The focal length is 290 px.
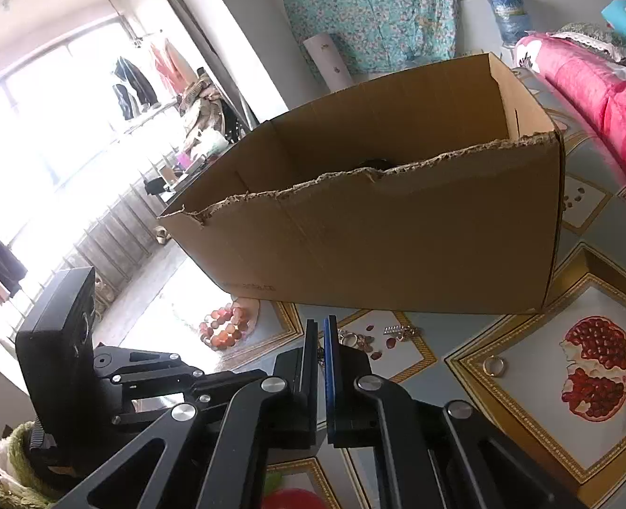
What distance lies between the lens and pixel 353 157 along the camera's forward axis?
0.362 m

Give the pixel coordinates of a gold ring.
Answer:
[494, 365]

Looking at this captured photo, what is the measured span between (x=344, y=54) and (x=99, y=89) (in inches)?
82.13

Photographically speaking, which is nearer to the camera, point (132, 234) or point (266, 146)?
point (266, 146)

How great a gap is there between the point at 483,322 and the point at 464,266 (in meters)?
0.048

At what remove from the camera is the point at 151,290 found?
1709mm

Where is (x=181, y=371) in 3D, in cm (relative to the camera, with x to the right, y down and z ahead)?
(-9.4, 8.3, 17.9)

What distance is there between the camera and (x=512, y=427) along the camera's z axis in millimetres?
100

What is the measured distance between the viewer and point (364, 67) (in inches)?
71.15

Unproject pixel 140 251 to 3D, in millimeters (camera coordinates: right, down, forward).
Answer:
(-1537, -34, 2255)

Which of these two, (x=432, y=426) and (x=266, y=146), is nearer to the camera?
(x=432, y=426)

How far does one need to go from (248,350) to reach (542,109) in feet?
0.844

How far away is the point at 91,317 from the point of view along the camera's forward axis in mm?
147

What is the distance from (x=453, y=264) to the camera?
0.138 metres

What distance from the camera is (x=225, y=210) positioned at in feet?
0.602

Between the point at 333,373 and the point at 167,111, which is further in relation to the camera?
the point at 167,111

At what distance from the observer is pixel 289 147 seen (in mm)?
387

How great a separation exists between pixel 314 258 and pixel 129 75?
2.450 metres
